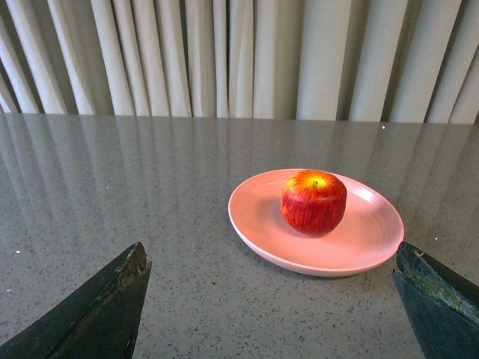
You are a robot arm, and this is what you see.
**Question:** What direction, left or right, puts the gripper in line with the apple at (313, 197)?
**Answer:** right

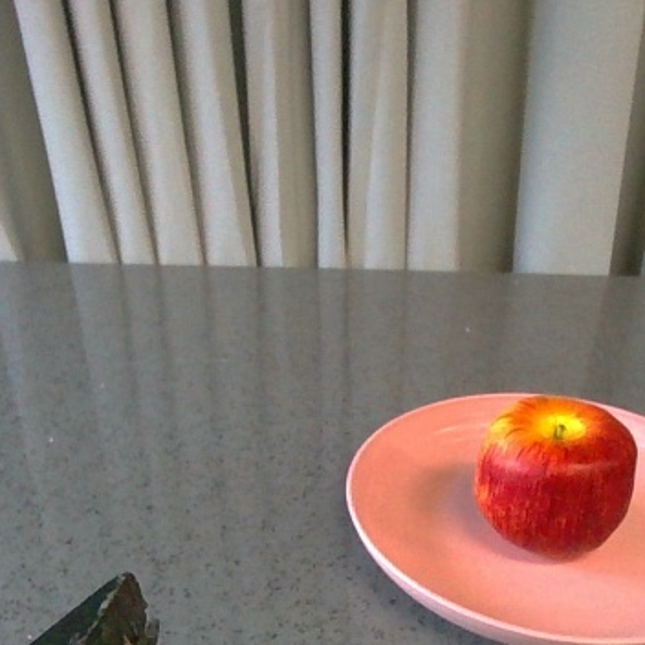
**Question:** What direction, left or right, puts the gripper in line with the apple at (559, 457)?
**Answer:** right

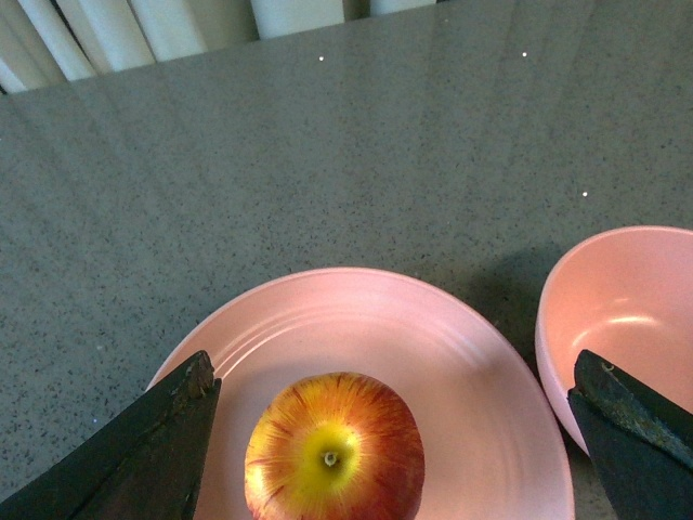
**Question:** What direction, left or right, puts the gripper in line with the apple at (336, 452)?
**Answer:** left

